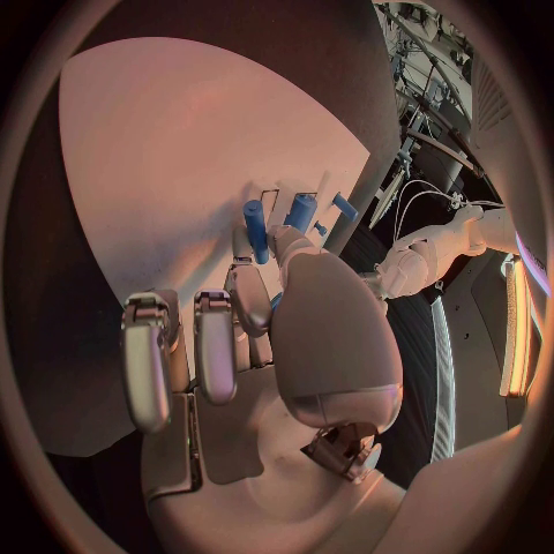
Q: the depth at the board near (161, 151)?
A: 56 mm.
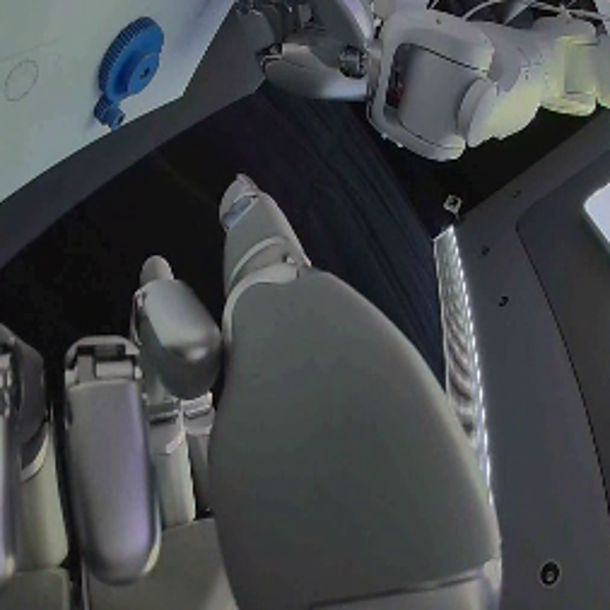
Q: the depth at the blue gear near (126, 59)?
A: 195 mm.
